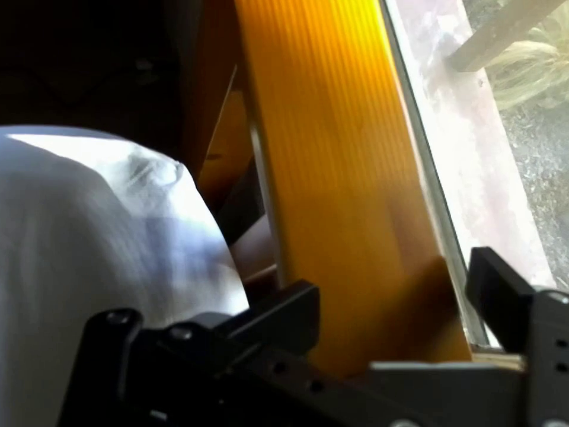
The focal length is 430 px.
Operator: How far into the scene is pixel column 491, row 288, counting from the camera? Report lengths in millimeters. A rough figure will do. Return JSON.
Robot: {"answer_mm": 142}
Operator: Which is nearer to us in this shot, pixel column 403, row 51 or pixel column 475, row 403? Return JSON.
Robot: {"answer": "pixel column 475, row 403"}
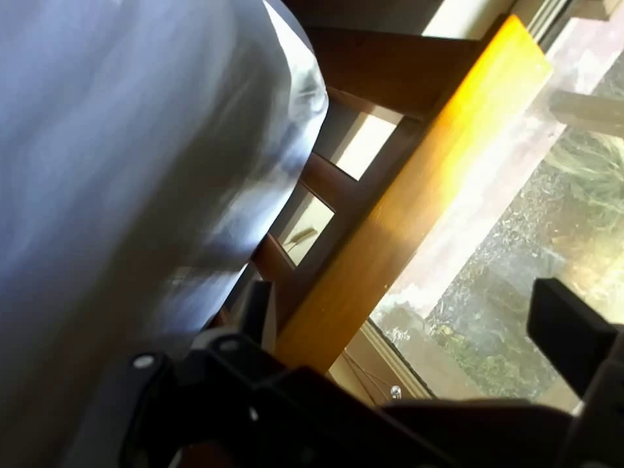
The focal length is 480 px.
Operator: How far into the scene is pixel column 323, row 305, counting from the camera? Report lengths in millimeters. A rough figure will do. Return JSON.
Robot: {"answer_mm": 372}
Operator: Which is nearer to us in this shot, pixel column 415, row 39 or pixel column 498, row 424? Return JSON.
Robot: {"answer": "pixel column 498, row 424"}
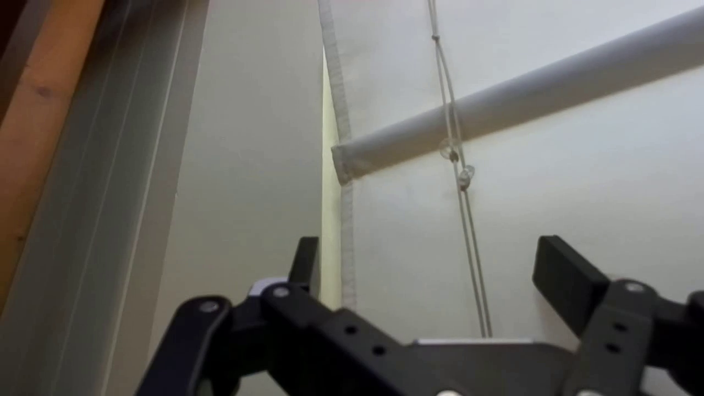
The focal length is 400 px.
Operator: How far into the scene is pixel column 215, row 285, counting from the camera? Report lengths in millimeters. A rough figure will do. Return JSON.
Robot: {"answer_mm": 261}
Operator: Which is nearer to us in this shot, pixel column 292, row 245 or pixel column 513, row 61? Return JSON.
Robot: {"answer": "pixel column 513, row 61"}
